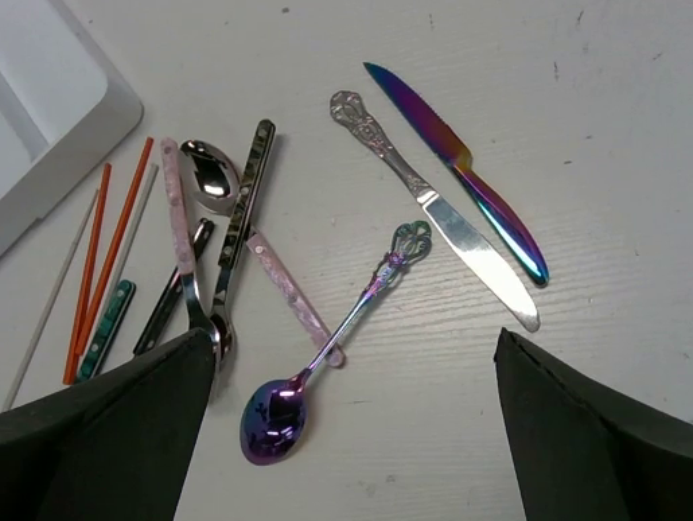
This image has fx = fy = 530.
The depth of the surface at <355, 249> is 37 cm.
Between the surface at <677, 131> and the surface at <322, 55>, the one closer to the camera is the surface at <677, 131>.
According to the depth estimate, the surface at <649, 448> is 7 cm from the camera.
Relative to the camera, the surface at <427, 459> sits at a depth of 32 cm.
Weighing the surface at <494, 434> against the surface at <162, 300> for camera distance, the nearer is the surface at <494, 434>.
